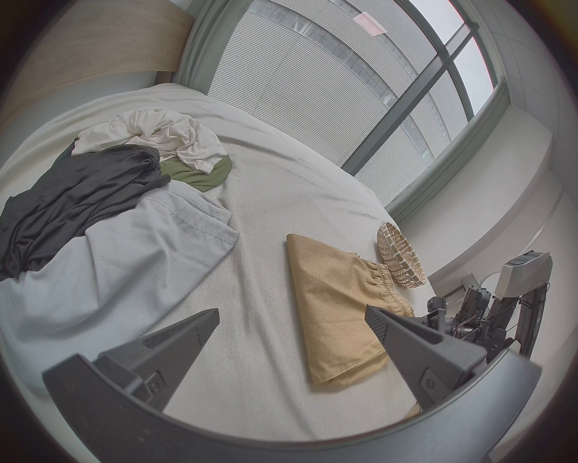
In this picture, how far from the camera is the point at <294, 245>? Roughly 27.8 centimeters.
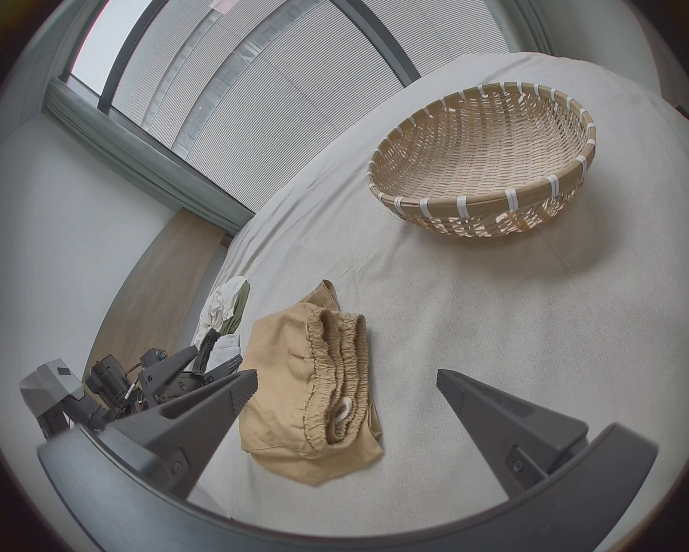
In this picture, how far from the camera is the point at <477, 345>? Roughly 13.7 centimeters.
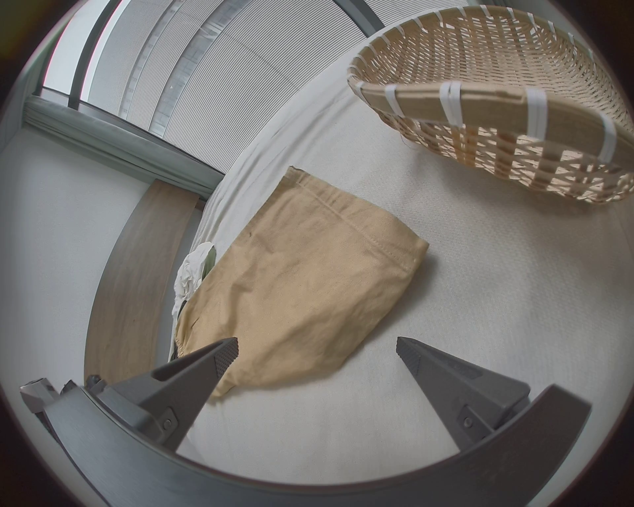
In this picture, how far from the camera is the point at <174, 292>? Roughly 79.3 centimeters.
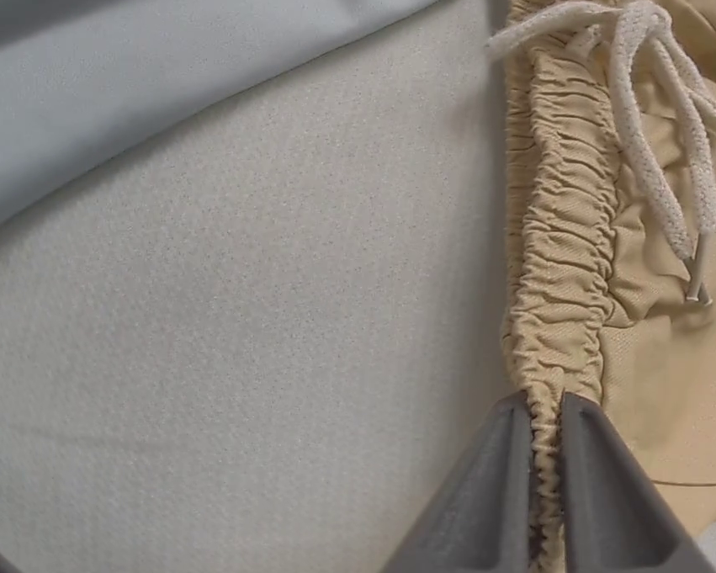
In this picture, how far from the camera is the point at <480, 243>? Roughly 12.2 centimeters.
